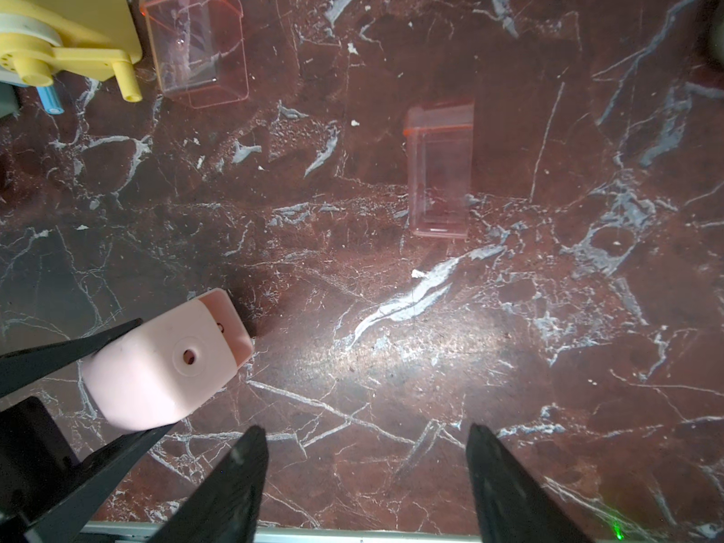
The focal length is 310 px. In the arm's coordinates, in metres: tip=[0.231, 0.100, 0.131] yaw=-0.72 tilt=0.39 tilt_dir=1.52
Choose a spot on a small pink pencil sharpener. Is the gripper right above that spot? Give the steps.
Small pink pencil sharpener: at (157, 372)
Going straight down, the gripper lands at: (411, 315)
Gap right in the picture ≈ -0.123 m
Gap up in the picture ≈ -0.012 m
Picture right, in the arm's axes = (cos(yaw), sin(yaw)) = (cos(-0.72), sin(-0.72)) = (0.752, -0.659)
Picture up, in the arm's axes = (-sin(yaw), cos(yaw)) = (0.659, 0.752)
Move = gap right × picture right + gap up × picture up = -0.123 × (0.752, -0.659) + (-0.012) × (0.659, 0.752) = (-0.100, 0.072) m
Goal = tip + move = (0.231, 0.100) + (-0.100, 0.072) = (0.131, 0.172) m
Length of the move = √((-0.100)² + 0.072²) = 0.123 m
Lined up (within 0.02 m)? 0.123 ≥ 0.02, so no
